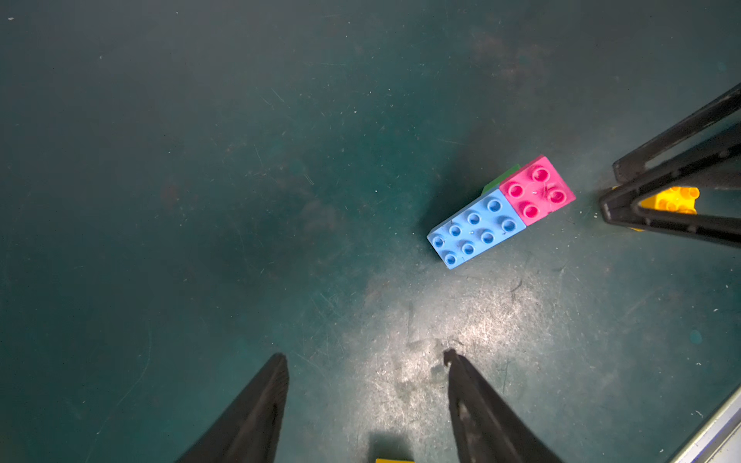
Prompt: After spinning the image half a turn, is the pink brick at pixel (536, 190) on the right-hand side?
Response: No.

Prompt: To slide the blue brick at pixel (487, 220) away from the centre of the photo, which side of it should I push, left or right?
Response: Left.

